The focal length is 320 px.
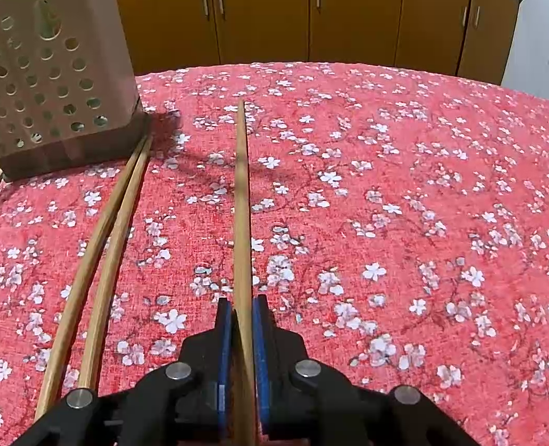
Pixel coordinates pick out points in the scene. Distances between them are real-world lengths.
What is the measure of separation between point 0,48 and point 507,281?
12.23 inches

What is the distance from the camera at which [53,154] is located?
0.18 metres

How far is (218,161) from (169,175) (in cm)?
3.2

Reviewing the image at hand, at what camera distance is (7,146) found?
0.17 metres

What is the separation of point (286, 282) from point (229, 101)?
0.552ft

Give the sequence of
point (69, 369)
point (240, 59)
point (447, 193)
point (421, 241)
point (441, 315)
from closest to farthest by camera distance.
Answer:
point (69, 369), point (441, 315), point (421, 241), point (447, 193), point (240, 59)

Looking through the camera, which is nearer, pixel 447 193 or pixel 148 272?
pixel 148 272

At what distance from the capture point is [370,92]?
26.1cm

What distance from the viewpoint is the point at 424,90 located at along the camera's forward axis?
0.900 ft

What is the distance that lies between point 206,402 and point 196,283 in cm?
7.7

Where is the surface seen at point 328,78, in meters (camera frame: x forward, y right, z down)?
(0.275, 0.052, -0.133)

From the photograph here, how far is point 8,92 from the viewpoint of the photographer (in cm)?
13.9

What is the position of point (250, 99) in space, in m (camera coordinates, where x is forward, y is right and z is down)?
(0.246, -0.018, -0.099)

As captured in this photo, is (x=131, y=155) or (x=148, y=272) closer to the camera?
(x=148, y=272)

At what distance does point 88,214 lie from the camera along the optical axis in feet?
0.54

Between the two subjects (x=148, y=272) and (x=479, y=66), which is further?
(x=479, y=66)

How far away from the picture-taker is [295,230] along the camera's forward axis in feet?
0.52

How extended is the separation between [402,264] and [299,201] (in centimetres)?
6.3

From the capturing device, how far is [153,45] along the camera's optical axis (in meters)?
1.08

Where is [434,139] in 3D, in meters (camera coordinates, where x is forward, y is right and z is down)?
(0.217, 0.122, -0.063)

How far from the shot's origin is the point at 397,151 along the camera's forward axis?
20.4 centimetres

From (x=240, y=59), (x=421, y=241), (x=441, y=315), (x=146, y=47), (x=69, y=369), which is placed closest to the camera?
(x=69, y=369)
